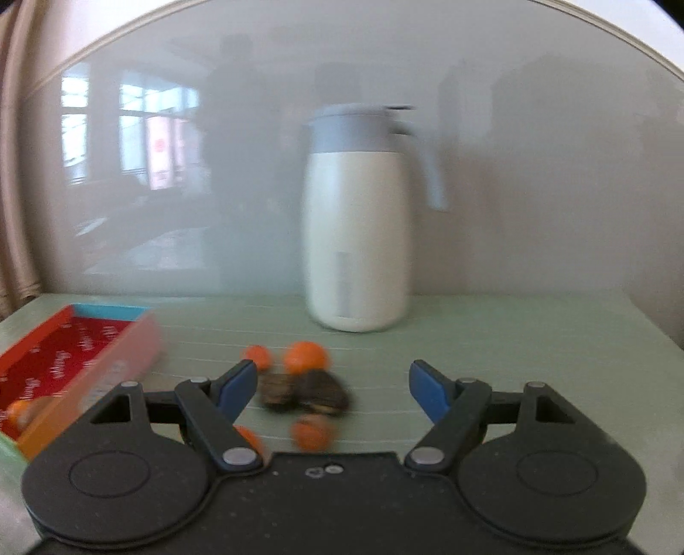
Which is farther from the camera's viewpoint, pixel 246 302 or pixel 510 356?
pixel 246 302

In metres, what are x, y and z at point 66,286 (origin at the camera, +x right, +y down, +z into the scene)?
(-0.643, -0.009, 0.569)

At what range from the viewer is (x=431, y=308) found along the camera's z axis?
1.397ft

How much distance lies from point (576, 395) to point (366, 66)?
48.7 centimetres

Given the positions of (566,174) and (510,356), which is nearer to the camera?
(510,356)

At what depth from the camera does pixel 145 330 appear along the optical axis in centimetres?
31.1

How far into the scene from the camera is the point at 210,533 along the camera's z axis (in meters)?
0.036

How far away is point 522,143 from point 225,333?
0.509m

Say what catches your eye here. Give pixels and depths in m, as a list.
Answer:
- grey lid [355, 132]: 0.307 m

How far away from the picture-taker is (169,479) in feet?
0.149

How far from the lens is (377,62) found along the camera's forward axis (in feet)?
1.208

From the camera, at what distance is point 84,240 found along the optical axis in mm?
520

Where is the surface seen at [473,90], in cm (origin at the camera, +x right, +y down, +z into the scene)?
(20.4, -29.2, 36.5)

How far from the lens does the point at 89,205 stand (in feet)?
1.613

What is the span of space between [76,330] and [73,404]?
8.70 inches

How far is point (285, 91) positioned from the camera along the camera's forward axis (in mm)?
397

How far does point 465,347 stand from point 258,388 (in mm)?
227

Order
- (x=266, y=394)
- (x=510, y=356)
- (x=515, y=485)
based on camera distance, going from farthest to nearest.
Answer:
(x=510, y=356), (x=266, y=394), (x=515, y=485)
